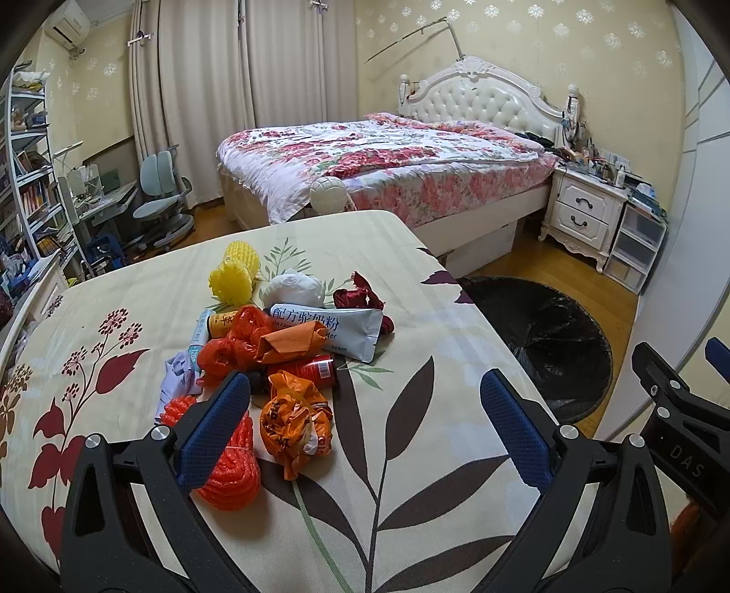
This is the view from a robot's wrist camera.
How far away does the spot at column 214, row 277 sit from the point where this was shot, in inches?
Somewhere near 10.4 inches.
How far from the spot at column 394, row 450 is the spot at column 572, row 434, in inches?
Estimated: 5.0 inches.
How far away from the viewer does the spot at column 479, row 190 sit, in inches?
That's 40.8 inches.
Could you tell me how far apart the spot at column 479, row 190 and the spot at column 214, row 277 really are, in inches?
I'd say 42.3 inches.
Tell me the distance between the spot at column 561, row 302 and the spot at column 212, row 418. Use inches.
It's about 19.1 inches.
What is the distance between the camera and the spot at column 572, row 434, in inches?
2.4 inches.
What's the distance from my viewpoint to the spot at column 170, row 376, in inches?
Somewhere near 7.2 inches.
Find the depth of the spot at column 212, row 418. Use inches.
Around 3.1 inches.
